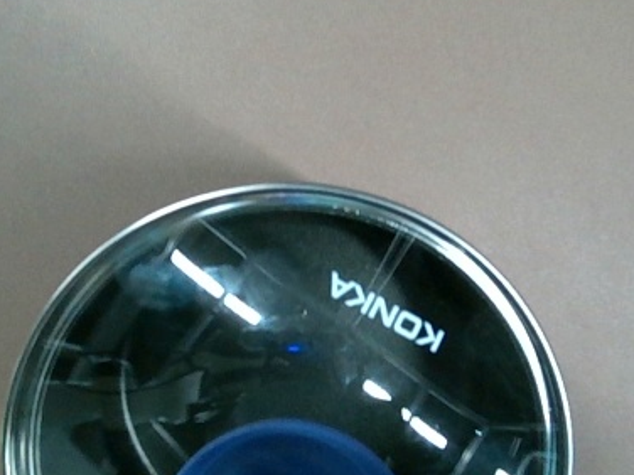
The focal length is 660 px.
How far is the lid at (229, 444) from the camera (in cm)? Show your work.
Actual span ~ 16.4 cm
Opposite edges: (5, 444), (569, 444)
Apparent span = 569 - 5 = 564 px
Depth = focal length * actual span / apparent span = 660 * 16.4 / 564 = 19.2 cm
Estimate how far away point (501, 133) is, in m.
0.267
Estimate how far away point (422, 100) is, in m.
0.264
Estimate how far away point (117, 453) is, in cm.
20.1
